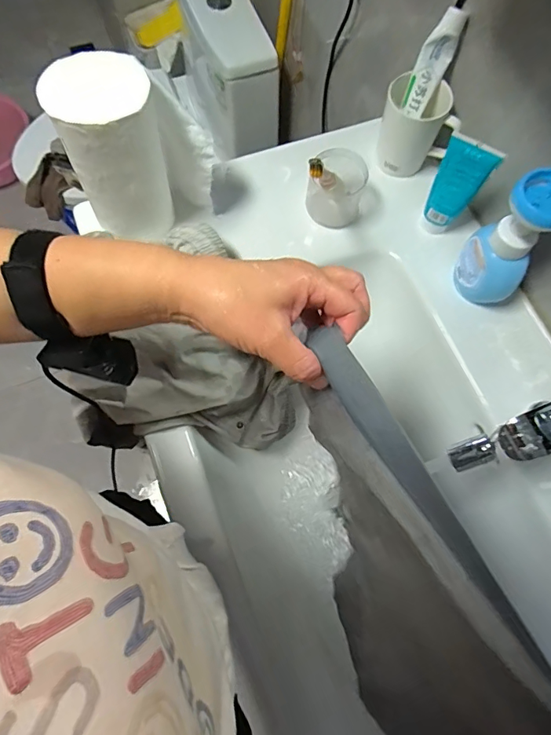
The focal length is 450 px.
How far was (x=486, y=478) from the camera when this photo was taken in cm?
59.9

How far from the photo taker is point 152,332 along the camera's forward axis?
45.2 centimetres

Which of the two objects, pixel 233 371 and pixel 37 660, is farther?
pixel 233 371

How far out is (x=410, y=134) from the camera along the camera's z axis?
60.0cm

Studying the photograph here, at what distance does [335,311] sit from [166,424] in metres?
0.290

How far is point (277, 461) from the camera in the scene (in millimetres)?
630

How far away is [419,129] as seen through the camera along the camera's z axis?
1.936 ft

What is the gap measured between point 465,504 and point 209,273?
50.7 centimetres

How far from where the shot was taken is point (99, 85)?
0.432 metres

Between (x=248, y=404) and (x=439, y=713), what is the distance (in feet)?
1.130

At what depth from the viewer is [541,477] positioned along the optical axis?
56.7cm

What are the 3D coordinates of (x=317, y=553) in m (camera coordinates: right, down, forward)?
(0.056, 0.248, 0.599)

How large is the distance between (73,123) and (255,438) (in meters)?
0.383

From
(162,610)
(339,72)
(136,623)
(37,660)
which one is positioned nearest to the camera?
(37,660)

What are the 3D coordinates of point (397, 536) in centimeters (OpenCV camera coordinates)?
(9.4, 13.0, 34.5)

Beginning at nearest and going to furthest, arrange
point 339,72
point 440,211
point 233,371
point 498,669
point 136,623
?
point 136,623
point 498,669
point 233,371
point 440,211
point 339,72

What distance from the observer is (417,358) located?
657 mm

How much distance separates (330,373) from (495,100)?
0.511 meters

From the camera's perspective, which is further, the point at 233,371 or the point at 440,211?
the point at 440,211

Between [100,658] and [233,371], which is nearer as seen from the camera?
[100,658]

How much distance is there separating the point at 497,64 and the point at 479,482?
52.7 cm

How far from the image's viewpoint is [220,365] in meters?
0.491

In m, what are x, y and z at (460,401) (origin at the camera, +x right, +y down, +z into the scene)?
(0.266, 0.049, 0.648)
